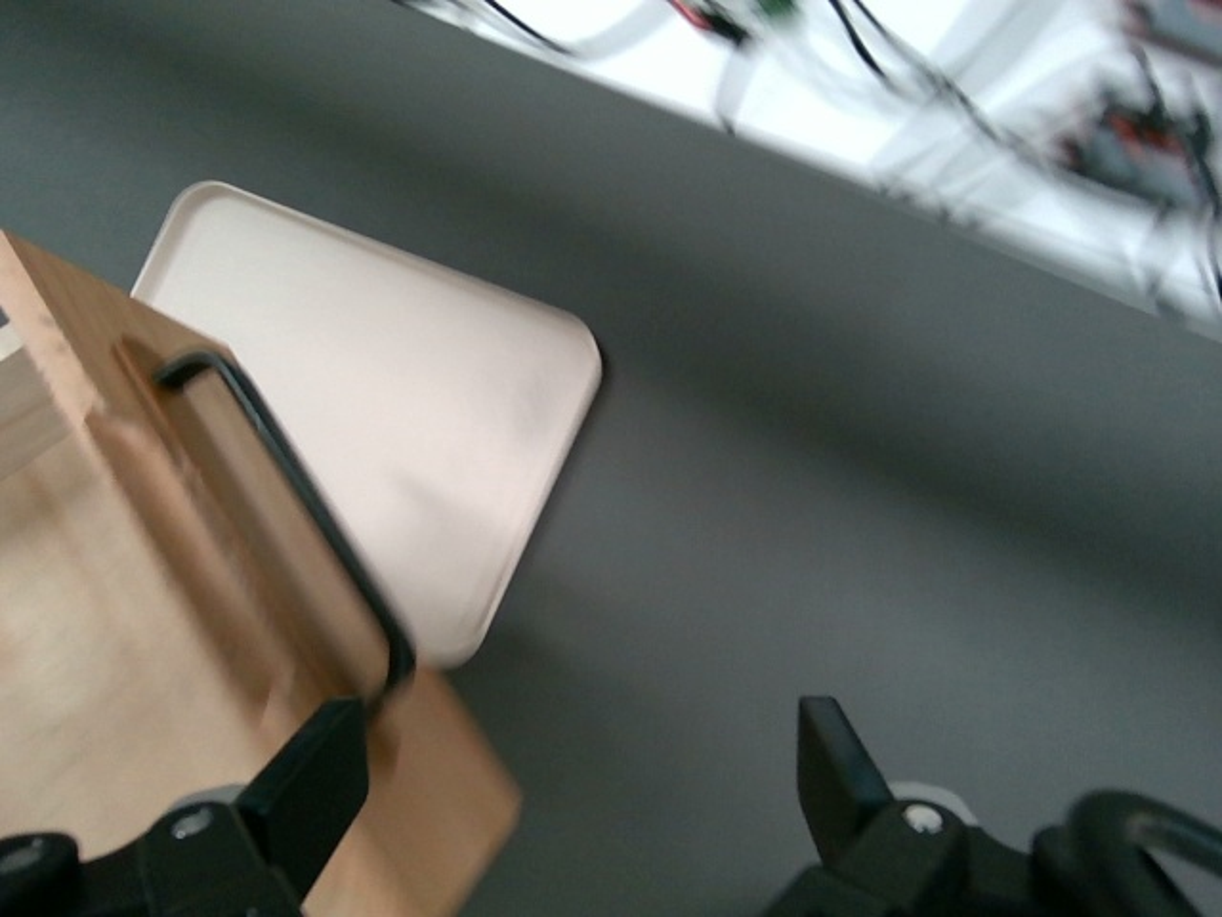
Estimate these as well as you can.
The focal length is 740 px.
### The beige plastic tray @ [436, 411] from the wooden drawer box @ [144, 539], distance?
374 millimetres

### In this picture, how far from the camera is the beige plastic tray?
559 millimetres

